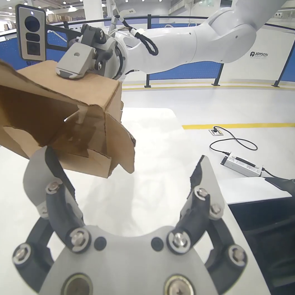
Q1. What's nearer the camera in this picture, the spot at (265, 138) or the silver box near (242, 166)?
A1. The closer one is the silver box near (242, 166).

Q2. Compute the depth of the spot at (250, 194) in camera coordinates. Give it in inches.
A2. I'd estimate 22.6 in.

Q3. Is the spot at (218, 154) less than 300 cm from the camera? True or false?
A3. true

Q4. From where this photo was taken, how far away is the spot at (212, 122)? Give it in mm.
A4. Somewhere near 1792 mm.

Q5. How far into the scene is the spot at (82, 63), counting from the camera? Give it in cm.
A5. I'd say 11.5 cm.

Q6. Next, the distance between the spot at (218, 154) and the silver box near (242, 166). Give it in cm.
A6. Somewhere around 24.5 cm.

